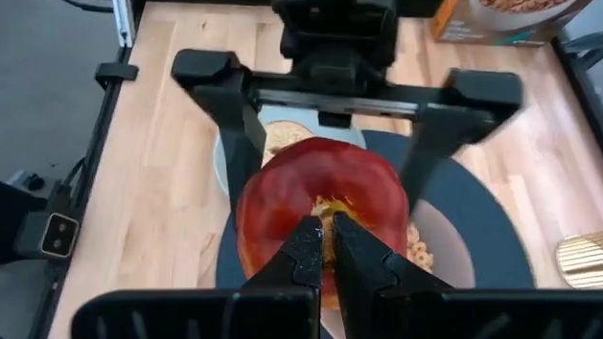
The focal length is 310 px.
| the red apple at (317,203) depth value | 116 mm |
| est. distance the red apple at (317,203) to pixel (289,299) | 82 mm |
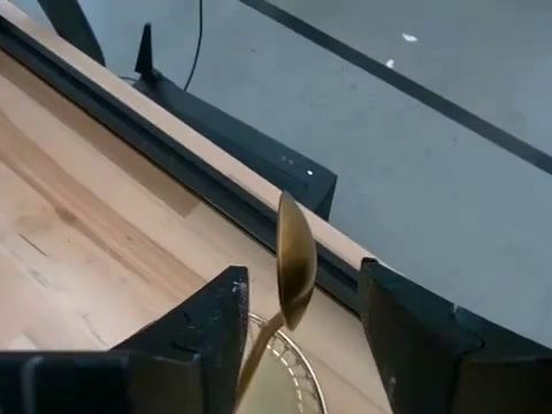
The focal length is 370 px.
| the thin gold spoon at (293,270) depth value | 105 mm |
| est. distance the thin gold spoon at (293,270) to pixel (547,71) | 1850 mm |
